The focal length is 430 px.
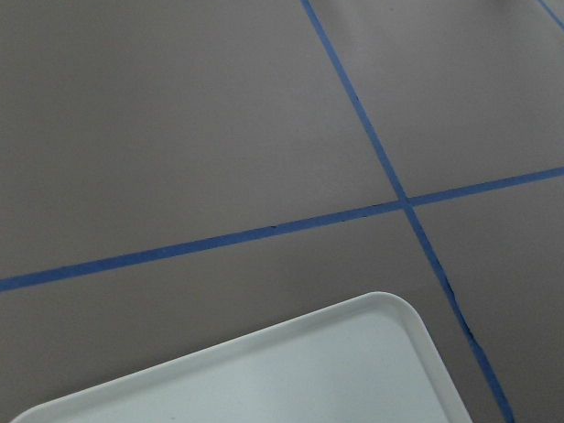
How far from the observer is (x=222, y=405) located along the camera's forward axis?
0.965 ft

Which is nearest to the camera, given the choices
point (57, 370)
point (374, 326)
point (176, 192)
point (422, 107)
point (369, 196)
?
point (57, 370)

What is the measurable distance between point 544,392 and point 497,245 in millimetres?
132

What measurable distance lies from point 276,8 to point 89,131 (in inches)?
11.00

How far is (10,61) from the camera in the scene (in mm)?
404

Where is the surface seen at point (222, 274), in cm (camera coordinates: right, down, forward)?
(-4.8, 5.1, 34.2)

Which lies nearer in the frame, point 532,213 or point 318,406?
point 318,406

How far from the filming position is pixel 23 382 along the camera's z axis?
0.910 feet

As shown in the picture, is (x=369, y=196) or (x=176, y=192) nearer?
(x=176, y=192)

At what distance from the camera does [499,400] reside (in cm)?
33.6

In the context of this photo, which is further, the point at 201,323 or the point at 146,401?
the point at 201,323

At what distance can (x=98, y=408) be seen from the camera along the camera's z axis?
277 millimetres

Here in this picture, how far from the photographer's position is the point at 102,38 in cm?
44.1

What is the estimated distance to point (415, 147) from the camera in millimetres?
452

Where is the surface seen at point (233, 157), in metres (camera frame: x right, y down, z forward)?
(-0.045, -0.050, 0.400)

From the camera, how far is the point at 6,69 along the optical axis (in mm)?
399

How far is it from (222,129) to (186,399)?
243mm

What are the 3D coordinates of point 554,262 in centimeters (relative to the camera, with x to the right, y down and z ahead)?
(26.5, 5.0, 41.5)

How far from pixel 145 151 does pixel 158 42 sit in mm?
144

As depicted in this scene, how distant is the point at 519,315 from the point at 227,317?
0.848 feet

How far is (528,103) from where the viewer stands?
1.731 ft

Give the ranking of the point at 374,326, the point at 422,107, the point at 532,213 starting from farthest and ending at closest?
the point at 422,107 > the point at 532,213 > the point at 374,326

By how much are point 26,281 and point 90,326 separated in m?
0.059
